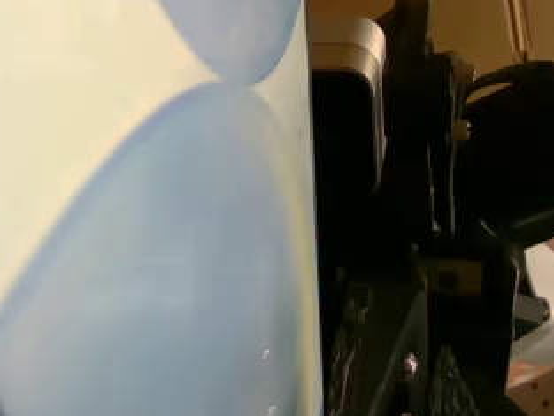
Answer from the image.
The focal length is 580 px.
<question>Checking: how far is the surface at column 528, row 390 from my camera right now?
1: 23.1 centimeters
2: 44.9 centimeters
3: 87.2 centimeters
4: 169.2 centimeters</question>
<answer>2</answer>
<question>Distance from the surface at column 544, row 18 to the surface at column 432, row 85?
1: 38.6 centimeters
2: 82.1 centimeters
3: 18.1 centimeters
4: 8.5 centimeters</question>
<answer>2</answer>
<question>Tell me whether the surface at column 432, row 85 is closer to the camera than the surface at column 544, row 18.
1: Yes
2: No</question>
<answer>1</answer>
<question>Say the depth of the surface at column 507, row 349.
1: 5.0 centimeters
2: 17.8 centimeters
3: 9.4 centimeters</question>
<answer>2</answer>
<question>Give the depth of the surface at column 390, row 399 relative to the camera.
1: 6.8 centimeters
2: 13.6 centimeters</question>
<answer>2</answer>
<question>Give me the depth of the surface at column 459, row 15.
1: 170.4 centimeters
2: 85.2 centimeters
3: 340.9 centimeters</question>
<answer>2</answer>
